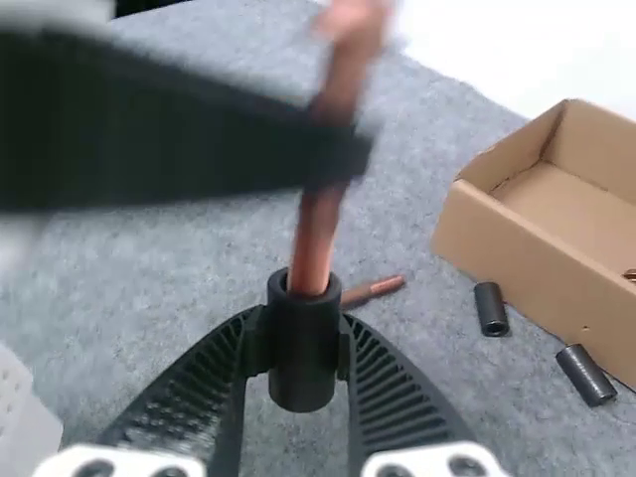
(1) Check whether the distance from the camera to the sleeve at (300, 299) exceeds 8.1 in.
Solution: no
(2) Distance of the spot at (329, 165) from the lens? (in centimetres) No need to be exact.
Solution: 10
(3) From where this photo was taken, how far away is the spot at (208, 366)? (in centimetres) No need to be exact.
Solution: 10
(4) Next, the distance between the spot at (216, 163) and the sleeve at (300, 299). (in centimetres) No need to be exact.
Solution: 4
